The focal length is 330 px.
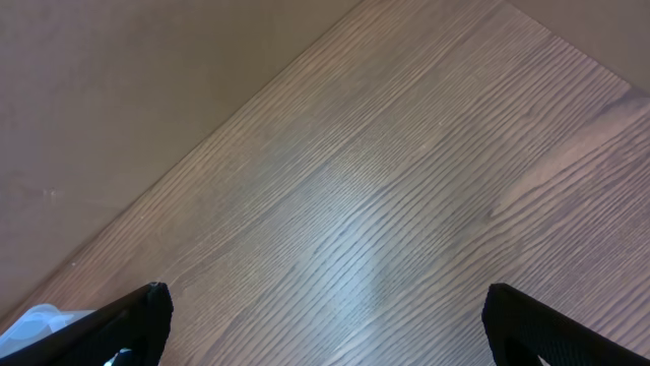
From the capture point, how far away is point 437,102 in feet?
1.58

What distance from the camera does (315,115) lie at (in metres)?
0.52

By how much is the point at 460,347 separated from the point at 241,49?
1.584 feet

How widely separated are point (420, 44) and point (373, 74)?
8.8 cm

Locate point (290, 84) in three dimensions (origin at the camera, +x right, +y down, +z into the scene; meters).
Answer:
(-0.051, -0.158, 0.537)

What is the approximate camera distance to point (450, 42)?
19.69 inches

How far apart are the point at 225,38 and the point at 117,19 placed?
0.13m

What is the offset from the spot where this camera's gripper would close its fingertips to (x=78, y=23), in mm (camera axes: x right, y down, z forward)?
(-224, -180, 205)

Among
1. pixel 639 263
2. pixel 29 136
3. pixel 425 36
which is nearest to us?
pixel 29 136

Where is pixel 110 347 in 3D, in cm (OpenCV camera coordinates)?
(-4.6, 3.6, 7.1)

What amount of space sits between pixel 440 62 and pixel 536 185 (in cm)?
22.2

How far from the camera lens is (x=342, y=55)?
531 mm

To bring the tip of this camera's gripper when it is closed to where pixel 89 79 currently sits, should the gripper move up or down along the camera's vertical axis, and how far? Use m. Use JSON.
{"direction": "up", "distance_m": 0.143}

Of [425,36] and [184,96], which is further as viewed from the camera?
[425,36]

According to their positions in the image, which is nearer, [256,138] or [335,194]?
[335,194]

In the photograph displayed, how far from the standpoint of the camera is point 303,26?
0.50 metres

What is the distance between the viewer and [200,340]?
46.9cm

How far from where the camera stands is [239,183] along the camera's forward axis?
0.51 metres

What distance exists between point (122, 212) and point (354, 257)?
0.39 m

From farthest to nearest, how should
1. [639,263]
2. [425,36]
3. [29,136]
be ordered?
[425,36], [639,263], [29,136]

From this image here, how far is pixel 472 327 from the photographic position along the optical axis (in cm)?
40.5

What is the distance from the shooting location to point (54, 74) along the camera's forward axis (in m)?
0.32

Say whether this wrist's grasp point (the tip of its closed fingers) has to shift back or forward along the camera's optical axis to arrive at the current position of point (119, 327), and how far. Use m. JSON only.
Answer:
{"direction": "back", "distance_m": 0.021}

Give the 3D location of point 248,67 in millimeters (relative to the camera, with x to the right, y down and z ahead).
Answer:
(-110, -171, 492)

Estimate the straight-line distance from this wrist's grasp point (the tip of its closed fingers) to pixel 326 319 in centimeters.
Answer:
37.8

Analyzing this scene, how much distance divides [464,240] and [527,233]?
0.08 metres

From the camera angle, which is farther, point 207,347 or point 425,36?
point 425,36
